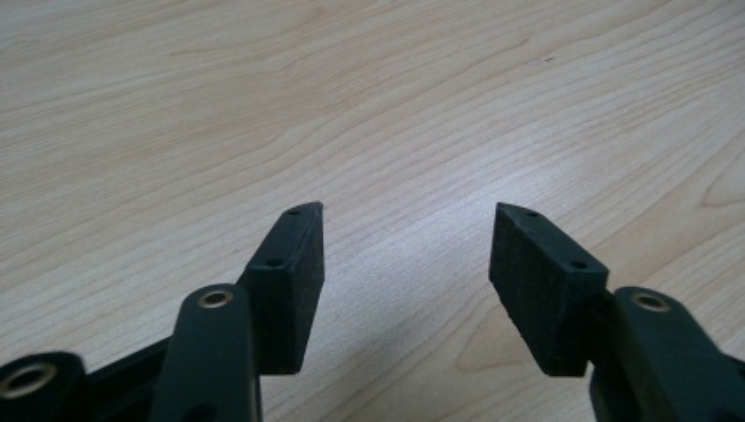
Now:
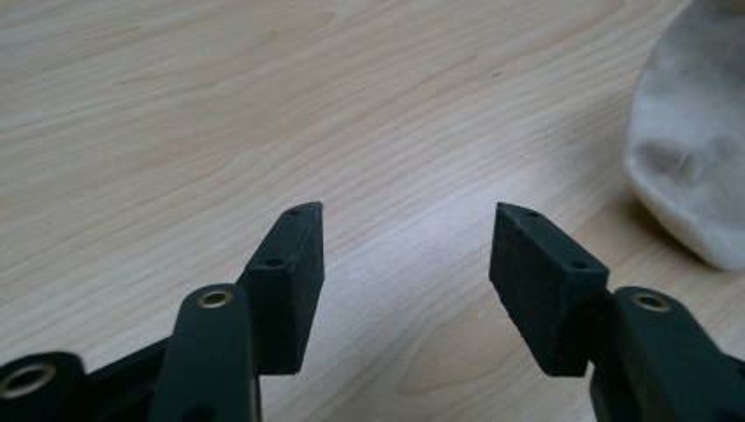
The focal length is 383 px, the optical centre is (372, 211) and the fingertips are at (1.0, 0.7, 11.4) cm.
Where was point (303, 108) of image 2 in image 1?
[353, 85]
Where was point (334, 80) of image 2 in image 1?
[384, 58]
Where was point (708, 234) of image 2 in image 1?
out of view
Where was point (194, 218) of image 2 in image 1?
[247, 189]
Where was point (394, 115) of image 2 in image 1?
[445, 96]
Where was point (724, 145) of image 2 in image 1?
out of view
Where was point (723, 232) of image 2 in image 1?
out of view
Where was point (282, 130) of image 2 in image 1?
[332, 107]
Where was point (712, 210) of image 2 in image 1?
out of view
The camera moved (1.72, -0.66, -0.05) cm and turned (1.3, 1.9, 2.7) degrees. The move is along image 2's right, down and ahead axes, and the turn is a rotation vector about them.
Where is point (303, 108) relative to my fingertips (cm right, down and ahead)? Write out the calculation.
Same point in image 1: (353, 85)
Lens distortion: small
Corrected for the turn = (353, 85) rotated by (-1.3, -1.9, -2.7) degrees = (335, 96)
Shift in x = 335 − 303 = 32 px
Pixels from centre = 335 − 372 = -37 px
Depth = (focal length × move right − pixels from centre × move ahead) ÷ shift = (383 × 1.72 − (-37) × (-0.05)) ÷ 32 = (658.76 − 1.85) ÷ 32 = 656.91 ÷ 32 = 20.5 cm
Right of the camera = (x − centre x) × depth ÷ focal length = (303 − 372) × 20.5 ÷ 383 = -3.7 cm
Down from the camera = (y − centre y) × depth ÷ focal length = (108 − 211) × 20.5 ÷ 383 = -5.5 cm
Offset = (right, down, depth) − fingertips = (-3.7, -5.5, 20.5) − (1.0, 0.7, 11.4) = (-4.7, -6.2, 9.1) cm
Would closing now pinch that exact spot? no
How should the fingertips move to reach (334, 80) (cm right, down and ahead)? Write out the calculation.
Same point in image 1: (384, 58)
Lens distortion: small
Corrected for the turn = (384, 58) rotated by (-1.3, -1.9, -2.7) degrees = (364, 68)
Shift in x = 364 − 334 = 30 px
Pixels from centre = 364 − 372 = -8 px
Depth = (focal length × move right − pixels from centre × move ahead) ÷ shift = (383 × 1.72 − (-8) × (-0.05)) ÷ 30 = (658.76 − 0.4) ÷ 30 = 658.36 ÷ 30 = 21.9 cm
Right of the camera = (x − centre x) × depth ÷ focal length = (334 − 372) × 21.9 ÷ 383 = -2.2 cm
Down from the camera = (y − centre y) × depth ÷ focal length = (80 − 211) × 21.9 ÷ 383 = -7.5 cm
Offset = (right, down, depth) − fingertips = (-2.2, -7.5, 21.9) − (1.0, 0.7, 11.4) = (-3.2, -8.2, 10.5) cm
Would closing now pinch that exact spot? no
